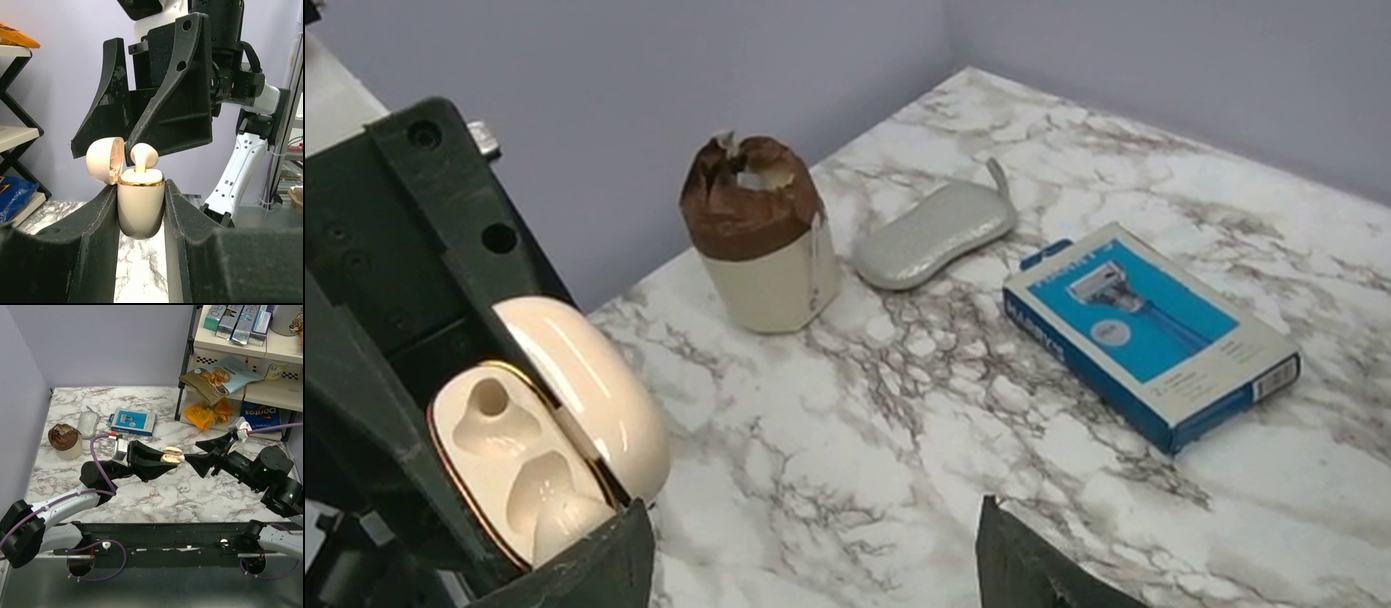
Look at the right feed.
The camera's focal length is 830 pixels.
With respect to the fingers, the beige charging case at pixel (536, 457) is located on the left.
